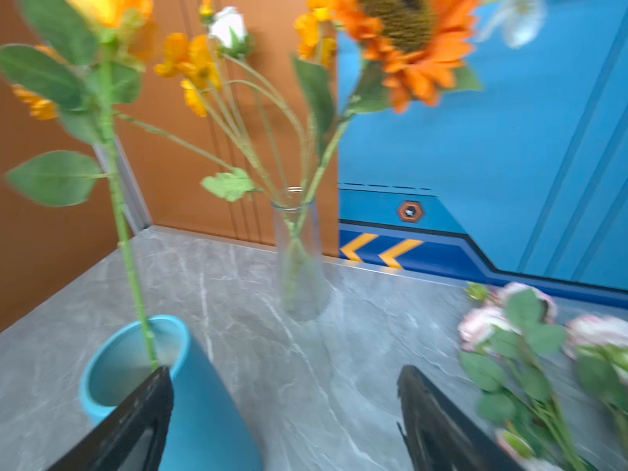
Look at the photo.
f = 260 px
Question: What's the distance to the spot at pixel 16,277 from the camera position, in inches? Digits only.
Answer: 20.3

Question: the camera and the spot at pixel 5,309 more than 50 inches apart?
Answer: no

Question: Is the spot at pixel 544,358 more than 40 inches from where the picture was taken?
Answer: no

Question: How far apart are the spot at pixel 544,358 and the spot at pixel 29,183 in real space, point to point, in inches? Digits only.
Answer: 22.8

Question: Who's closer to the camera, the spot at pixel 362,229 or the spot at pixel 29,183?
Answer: spot at pixel 29,183

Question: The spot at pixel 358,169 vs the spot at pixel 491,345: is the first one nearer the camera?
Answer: no

